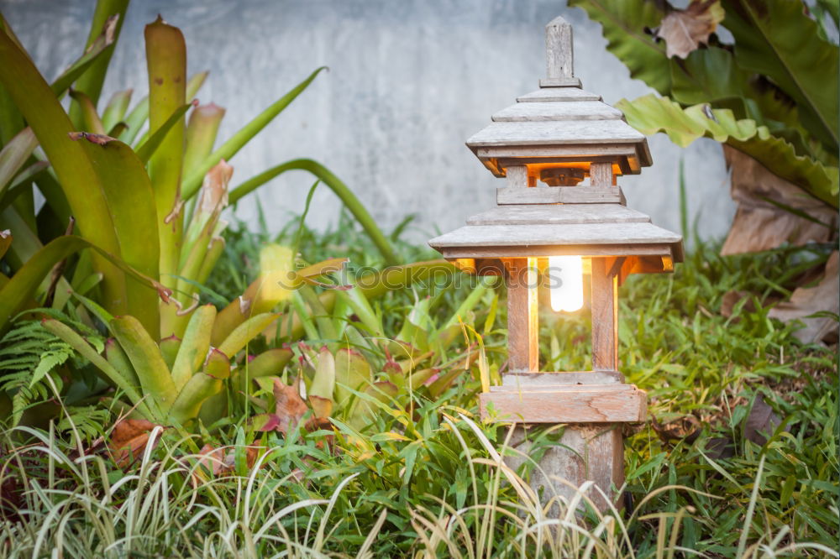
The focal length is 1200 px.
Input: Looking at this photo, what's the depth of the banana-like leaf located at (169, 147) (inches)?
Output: Roughly 72.9 inches
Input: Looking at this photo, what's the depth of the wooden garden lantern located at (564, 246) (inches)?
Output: Roughly 56.6 inches
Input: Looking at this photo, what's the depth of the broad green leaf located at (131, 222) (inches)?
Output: Roughly 66.7 inches
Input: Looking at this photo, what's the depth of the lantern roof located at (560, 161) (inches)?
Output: Roughly 60.1 inches
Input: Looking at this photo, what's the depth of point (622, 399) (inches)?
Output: Roughly 57.2 inches
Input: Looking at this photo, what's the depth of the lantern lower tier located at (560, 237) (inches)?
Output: Roughly 56.5 inches
